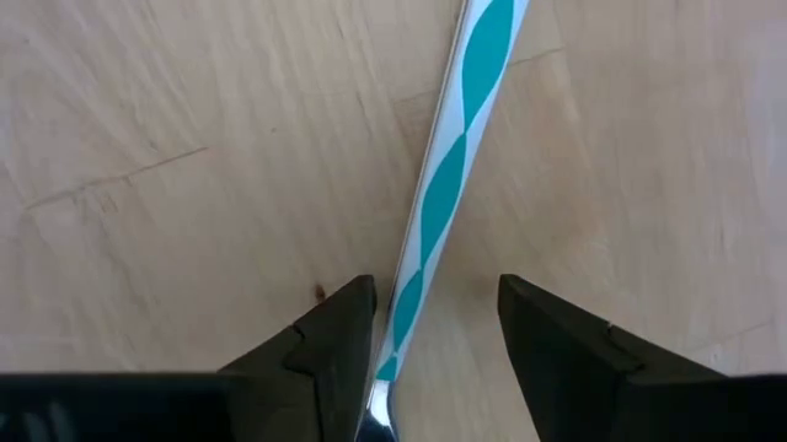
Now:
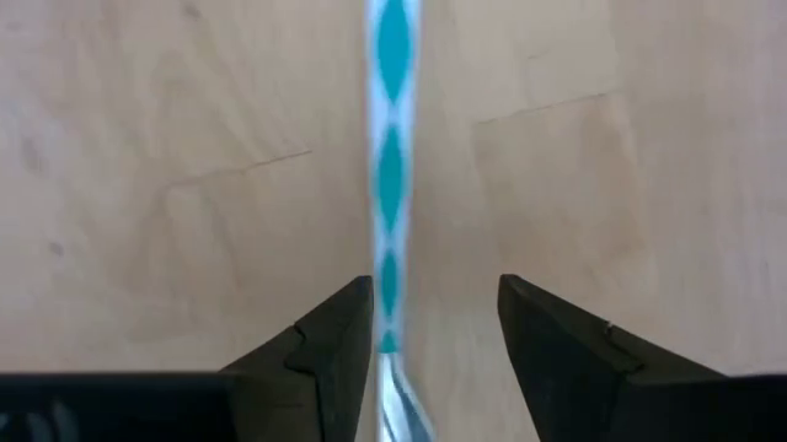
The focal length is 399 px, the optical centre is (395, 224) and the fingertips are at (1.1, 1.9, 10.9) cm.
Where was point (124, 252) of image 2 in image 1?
out of view
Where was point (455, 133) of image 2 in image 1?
[373, 111]
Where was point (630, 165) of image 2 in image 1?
[574, 135]
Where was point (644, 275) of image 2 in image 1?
[598, 257]
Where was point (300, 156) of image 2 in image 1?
[194, 154]
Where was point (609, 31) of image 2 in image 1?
out of view
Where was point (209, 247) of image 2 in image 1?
[99, 271]
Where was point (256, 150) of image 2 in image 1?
[139, 152]
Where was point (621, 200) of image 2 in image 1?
[568, 176]
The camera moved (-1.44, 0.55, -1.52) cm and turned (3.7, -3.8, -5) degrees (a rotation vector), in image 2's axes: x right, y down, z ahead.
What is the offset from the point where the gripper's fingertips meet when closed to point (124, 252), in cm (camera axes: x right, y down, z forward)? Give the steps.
In image 1: out of view, so can't triangulate
Estimated depth ≈ 12.2 cm
Right of the camera = (x − centre x) × depth ÷ focal length = (124 − 395) × 12.2 ÷ 399 = -8.3 cm
Down from the camera = (y − centre y) × depth ÷ focal length = (252 − 224) × 12.2 ÷ 399 = 0.9 cm
From the fingertips = (right, down, depth) − fingertips = (-8.3, 0.9, 12.2) − (1.1, 1.9, 10.9) = (-9.4, -1.0, 1.3) cm
Between the fingers? no
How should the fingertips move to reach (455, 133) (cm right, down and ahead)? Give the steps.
In image 1: (373, 111)
Lens distortion: small
With the camera's turn undone = (373, 111) rotated by (-3.7, 3.8, 5) degrees = (408, 138)
Disparity in x = 408 − 455 = -47 px
Pixels from centre = 408 − 395 = 13 px
Depth = (focal length × move right − pixels from centre × move ahead) ÷ disparity = (399 × (-1.44) − 13 × (-1.52)) ÷ (-47) = (-574.56 − (-19.76)) ÷ (-47) = -554.8 ÷ (-47) = 11.8 cm
Right of the camera = (x − centre x) × depth ÷ focal length = (455 − 395) × 11.8 ÷ 399 = 1.8 cm
Down from the camera = (y − centre y) × depth ÷ focal length = (133 − 224) × 11.8 ÷ 399 = -2.7 cm
From the fingertips = (right, down, depth) − fingertips = (1.8, -2.7, 11.8) − (1.1, 1.9, 10.9) = (0.7, -4.6, 0.9) cm
Between the fingers? no
